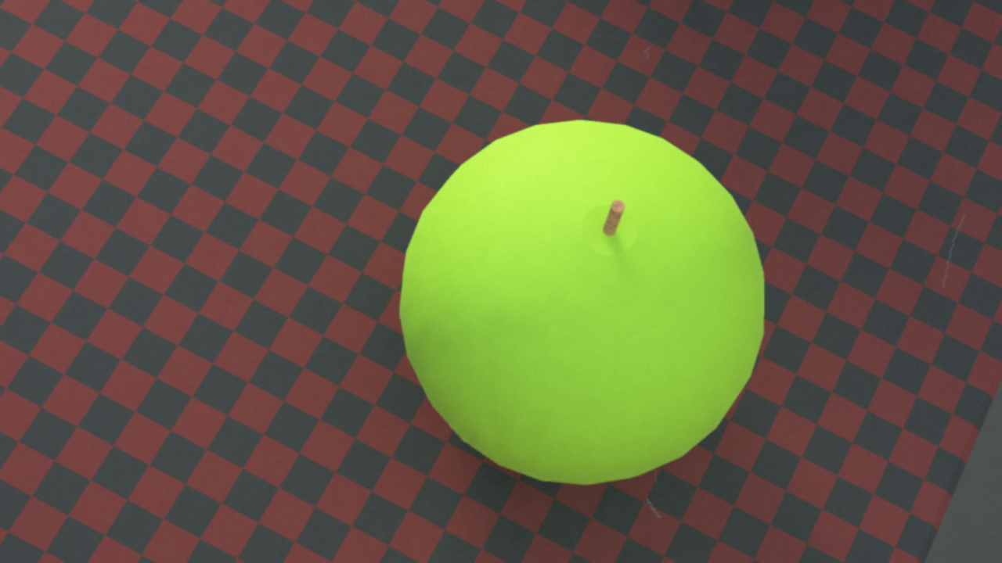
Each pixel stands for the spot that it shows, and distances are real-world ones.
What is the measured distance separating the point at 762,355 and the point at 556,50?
87 millimetres

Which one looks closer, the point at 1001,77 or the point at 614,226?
the point at 614,226

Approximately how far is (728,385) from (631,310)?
29 millimetres

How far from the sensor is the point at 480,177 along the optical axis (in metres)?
0.367

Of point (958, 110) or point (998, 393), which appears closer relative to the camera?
point (958, 110)

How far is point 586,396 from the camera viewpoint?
1.156 ft

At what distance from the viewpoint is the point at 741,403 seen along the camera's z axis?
41.6 cm

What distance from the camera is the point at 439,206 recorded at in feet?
1.219

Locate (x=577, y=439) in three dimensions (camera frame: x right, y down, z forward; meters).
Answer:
(0.014, 0.030, 0.358)

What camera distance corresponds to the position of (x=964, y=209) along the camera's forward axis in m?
0.442

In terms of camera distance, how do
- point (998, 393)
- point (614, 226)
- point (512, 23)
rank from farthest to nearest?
point (998, 393)
point (512, 23)
point (614, 226)

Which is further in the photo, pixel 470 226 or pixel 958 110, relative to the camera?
pixel 958 110

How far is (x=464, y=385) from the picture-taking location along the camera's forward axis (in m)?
0.361

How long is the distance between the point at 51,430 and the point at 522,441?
0.337 feet

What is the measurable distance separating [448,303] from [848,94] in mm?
138

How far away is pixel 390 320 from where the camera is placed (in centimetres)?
41.4

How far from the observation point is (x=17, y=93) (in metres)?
0.427

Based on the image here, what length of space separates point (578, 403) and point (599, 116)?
10.7 cm

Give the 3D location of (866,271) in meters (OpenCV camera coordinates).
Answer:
(0.083, -0.002, 0.432)

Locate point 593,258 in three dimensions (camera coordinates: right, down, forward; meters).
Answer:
(0.017, -0.004, 0.351)

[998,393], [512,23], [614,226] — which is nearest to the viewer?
[614,226]

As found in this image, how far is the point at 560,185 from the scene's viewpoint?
1.175ft

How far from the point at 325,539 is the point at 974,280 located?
0.159 m
